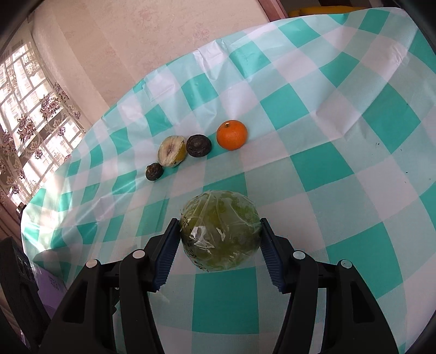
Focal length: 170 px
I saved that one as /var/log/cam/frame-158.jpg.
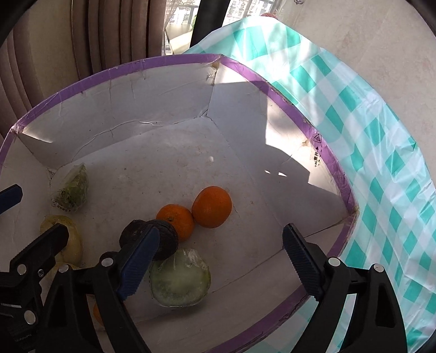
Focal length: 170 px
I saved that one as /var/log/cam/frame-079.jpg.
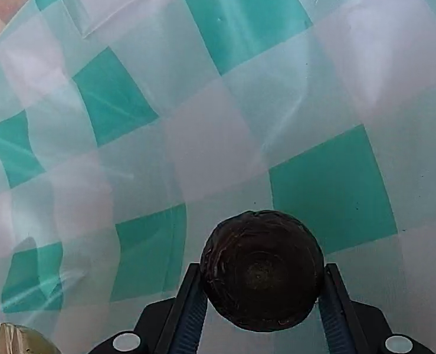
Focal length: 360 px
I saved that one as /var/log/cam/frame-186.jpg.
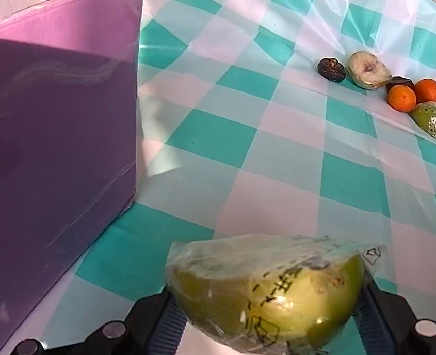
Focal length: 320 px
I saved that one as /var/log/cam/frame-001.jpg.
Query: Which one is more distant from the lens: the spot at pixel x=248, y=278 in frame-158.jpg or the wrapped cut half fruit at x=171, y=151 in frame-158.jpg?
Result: wrapped cut half fruit at x=171, y=151 in frame-158.jpg
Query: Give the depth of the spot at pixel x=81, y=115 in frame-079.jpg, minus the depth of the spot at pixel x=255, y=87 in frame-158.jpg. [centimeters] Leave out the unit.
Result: -8.1
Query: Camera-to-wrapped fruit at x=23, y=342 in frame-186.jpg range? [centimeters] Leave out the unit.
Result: 14.2
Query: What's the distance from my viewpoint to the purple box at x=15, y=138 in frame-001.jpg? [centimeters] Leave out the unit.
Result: 8.1
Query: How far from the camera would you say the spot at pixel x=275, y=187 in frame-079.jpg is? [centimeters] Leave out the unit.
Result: 20.9
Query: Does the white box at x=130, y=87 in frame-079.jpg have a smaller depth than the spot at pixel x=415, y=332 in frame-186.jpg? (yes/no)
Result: no
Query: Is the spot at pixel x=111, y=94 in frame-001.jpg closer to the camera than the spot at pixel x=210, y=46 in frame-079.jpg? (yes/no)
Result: yes
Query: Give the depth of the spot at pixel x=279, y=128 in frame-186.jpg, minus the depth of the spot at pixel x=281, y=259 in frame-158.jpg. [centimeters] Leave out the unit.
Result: 11.5
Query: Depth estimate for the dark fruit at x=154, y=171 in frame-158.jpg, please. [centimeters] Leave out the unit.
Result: 29.2
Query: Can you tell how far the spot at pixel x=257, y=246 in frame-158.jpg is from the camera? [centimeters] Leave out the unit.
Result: 10.3
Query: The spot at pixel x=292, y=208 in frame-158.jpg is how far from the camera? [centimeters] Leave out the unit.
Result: 13.9
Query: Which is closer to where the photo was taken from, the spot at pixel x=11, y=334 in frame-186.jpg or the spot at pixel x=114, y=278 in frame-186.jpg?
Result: spot at pixel x=11, y=334 in frame-186.jpg
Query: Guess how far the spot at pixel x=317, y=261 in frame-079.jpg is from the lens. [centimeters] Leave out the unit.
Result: 6.6
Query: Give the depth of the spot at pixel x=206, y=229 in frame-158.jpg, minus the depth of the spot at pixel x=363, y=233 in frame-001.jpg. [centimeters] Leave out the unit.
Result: -9.6
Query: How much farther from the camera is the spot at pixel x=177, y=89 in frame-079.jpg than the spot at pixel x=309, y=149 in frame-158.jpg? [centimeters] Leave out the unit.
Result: 3.9
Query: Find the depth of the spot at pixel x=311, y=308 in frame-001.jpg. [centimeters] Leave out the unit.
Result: 7.6
